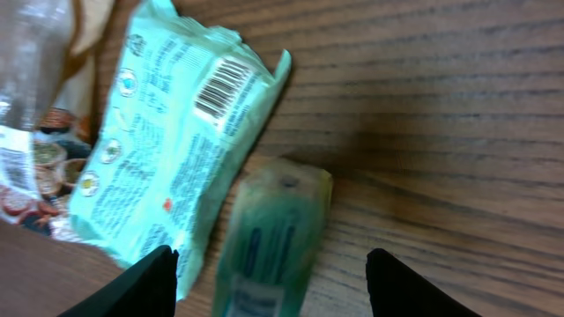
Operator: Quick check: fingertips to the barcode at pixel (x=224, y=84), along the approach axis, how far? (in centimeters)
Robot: Roughly 4.1 centimeters ahead of the tips.
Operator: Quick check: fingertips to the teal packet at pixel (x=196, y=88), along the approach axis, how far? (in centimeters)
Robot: Roughly 4.2 centimeters ahead of the tips.
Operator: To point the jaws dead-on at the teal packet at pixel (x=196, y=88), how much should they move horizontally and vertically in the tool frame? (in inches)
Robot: The gripper should go 1.3 inches to the left and 1.9 inches up.
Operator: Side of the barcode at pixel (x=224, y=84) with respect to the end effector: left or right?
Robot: Should be left.
